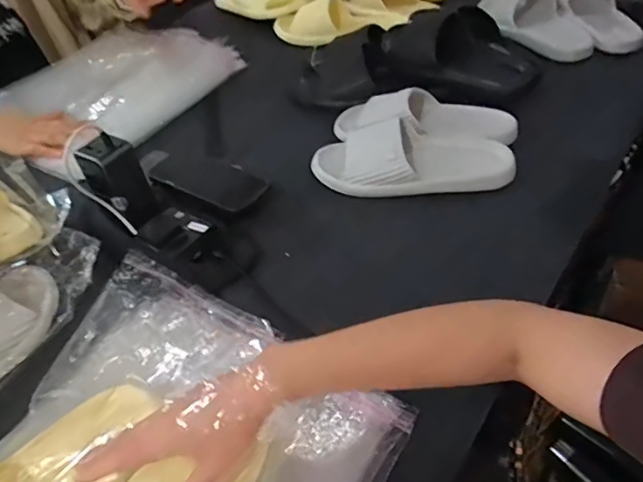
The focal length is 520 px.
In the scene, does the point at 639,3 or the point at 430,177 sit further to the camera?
the point at 639,3

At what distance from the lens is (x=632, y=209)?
39.95 inches

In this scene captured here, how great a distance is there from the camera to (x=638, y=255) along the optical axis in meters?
1.092

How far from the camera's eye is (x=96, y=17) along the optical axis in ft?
3.821

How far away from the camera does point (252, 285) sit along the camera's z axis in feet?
1.966

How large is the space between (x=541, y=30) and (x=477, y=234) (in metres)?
0.471

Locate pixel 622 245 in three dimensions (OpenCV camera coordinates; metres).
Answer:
(0.641, 0.011, 1.095)

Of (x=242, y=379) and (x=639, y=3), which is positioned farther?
(x=639, y=3)

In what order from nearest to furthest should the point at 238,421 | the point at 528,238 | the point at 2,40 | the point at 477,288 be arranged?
1. the point at 238,421
2. the point at 528,238
3. the point at 477,288
4. the point at 2,40

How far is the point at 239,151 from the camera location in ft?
2.698

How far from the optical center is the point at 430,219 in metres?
0.752

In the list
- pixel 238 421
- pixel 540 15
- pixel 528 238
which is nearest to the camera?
pixel 238 421

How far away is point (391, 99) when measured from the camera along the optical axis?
0.749m

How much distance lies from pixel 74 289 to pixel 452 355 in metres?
0.455

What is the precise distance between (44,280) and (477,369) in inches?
19.83

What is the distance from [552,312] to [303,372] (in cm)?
19.6

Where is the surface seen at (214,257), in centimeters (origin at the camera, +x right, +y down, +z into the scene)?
(-12.7, 2.0, 62.8)

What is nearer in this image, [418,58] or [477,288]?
[477,288]

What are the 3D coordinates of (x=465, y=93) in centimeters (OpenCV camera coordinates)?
(23.0, -23.4, 83.1)

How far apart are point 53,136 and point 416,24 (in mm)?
621

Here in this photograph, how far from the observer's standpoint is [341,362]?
399mm

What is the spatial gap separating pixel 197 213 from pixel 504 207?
39.9 cm

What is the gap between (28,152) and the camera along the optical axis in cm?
84.6
